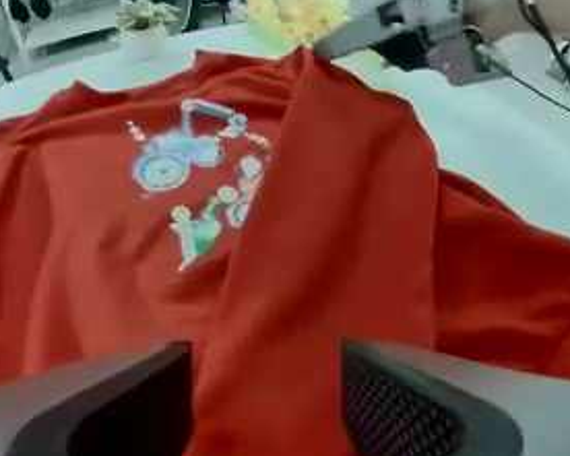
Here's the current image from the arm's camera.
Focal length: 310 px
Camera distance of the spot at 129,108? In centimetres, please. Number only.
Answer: 25.3
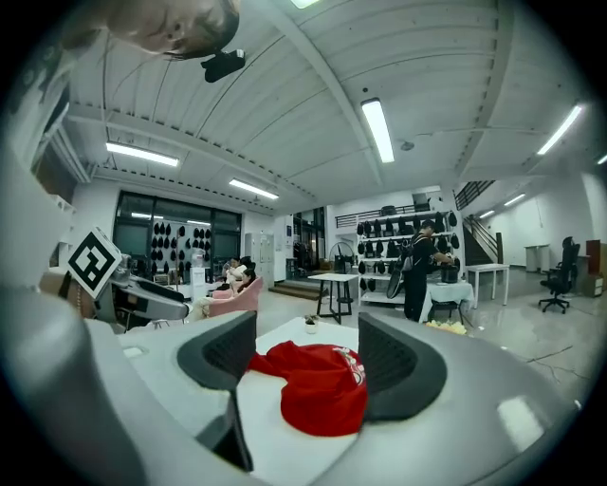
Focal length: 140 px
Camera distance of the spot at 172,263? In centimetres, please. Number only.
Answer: 287.9
